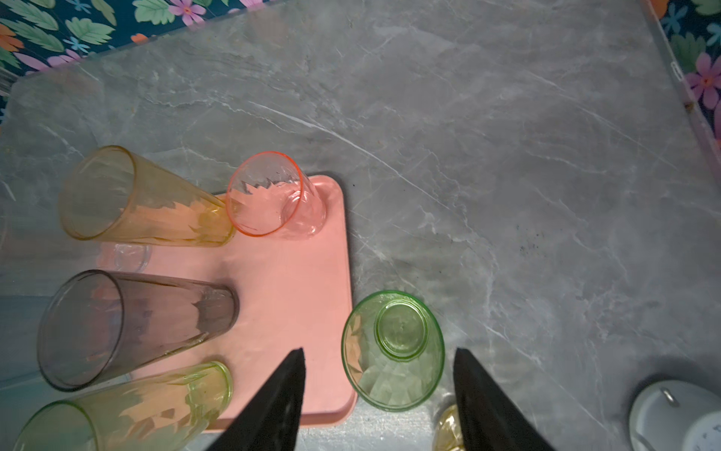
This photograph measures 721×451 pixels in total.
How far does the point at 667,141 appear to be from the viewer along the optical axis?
275mm

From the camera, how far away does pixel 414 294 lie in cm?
29.5

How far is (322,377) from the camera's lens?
11.57 inches

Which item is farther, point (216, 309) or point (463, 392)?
point (216, 309)

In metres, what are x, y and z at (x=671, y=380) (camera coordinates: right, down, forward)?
(0.268, 0.135, 0.225)

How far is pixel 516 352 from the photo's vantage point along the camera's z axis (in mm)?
262

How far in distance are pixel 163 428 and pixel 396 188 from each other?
12.45 inches

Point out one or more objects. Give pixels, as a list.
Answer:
- green glass (394,351)

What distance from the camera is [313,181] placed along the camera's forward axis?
342mm

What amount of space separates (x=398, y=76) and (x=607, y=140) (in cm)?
26.3

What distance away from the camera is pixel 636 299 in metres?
0.25

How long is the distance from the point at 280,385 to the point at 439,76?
1.233ft

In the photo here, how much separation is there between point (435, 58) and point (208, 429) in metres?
0.53

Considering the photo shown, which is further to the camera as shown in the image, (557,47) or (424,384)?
(557,47)

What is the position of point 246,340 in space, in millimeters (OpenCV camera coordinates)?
(-160, 143, 321)

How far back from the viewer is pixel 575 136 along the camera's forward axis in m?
0.29

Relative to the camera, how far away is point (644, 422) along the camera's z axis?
21.8 cm

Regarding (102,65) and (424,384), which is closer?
(424,384)
